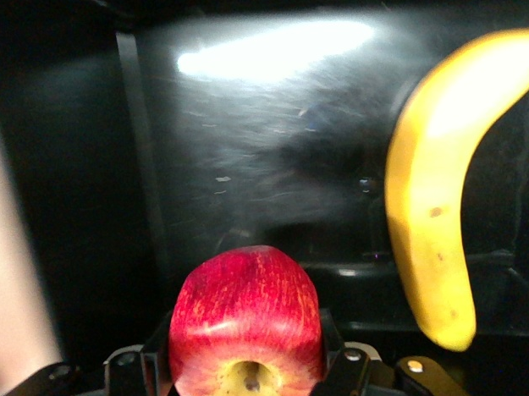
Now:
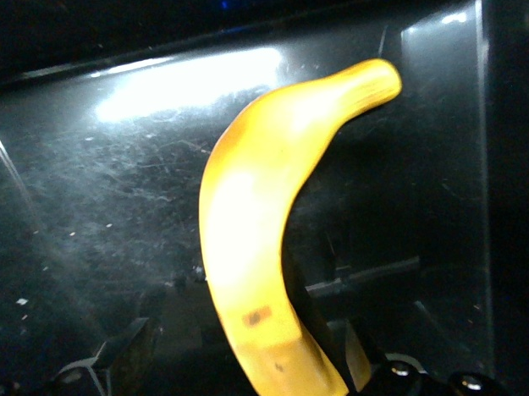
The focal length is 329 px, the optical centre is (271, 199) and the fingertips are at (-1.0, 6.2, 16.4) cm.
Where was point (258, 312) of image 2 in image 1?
[440, 209]
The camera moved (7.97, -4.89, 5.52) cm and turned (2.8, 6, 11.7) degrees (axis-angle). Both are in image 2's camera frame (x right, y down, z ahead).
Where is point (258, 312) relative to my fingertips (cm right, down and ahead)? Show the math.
Same point in image 1: (440, 209)
Lens distortion: small
Corrected for the turn = (440, 209) rotated by (-2.8, -6, -11.7) degrees = (399, 195)
Disparity in x = 399 − 258 = 141 px
Pixels from centre = 399 − 271 = 128 px
Depth = (focal length × move right − pixels from centre × move ahead) ÷ disparity = (329 × 7.97 − 128 × 5.52) ÷ 141 = (2622.13 − 706.56) ÷ 141 = 1915.57 ÷ 141 = 13.6 cm
Right of the camera = (x − centre x) × depth ÷ focal length = (258 − 271) × 13.6 ÷ 329 = -0.5 cm
Down from the camera = (y − centre y) × depth ÷ focal length = (312 − 199) × 13.6 ÷ 329 = 4.7 cm
Offset = (right, down, depth) − fingertips = (-0.5, 4.7, 13.6) − (-1.0, 6.2, 16.4) = (0.5, -1.5, -2.8) cm
Would the fingertips close on that exact spot? no
